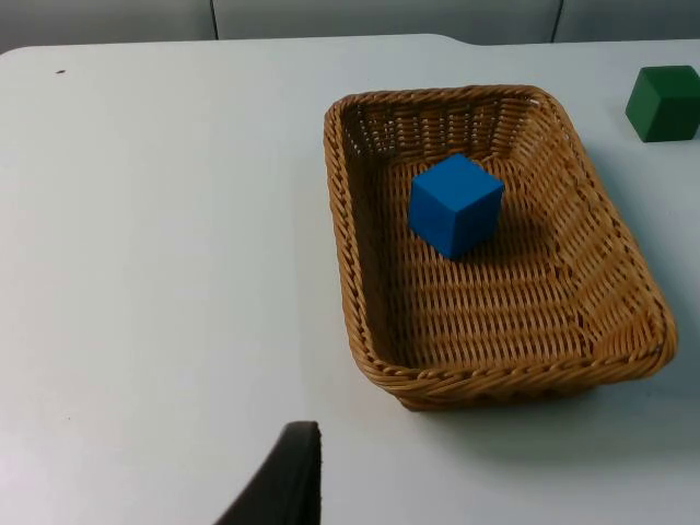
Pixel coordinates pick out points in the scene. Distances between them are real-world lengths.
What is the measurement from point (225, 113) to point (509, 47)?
32.3 cm

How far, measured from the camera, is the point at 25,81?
0.701 m

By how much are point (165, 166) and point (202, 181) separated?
4.1 cm

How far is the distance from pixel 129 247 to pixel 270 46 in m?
0.321

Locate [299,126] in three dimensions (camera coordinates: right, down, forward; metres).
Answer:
(-0.053, -0.144, 0.652)

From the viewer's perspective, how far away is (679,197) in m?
0.586

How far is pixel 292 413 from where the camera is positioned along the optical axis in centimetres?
44.5

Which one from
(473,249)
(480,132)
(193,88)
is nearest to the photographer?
(473,249)

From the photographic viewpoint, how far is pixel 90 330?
49.0cm

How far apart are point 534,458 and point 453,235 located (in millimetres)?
167

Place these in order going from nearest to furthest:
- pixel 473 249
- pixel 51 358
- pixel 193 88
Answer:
pixel 51 358 → pixel 473 249 → pixel 193 88

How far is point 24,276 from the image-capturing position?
1.719ft

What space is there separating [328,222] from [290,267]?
59 millimetres

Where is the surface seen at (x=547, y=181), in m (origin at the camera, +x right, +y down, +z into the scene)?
(0.159, -0.077, 0.552)

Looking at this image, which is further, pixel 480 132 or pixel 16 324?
pixel 480 132

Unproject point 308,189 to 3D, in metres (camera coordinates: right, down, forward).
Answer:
(-0.040, -0.075, 0.592)

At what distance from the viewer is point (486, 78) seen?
0.708 meters

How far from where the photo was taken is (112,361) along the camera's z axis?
473 mm

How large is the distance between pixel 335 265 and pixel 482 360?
0.142 meters

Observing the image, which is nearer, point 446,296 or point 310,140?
point 446,296

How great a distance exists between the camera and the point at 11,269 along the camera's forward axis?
0.529m

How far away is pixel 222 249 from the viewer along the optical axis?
1.781 ft

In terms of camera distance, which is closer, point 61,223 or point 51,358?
point 51,358
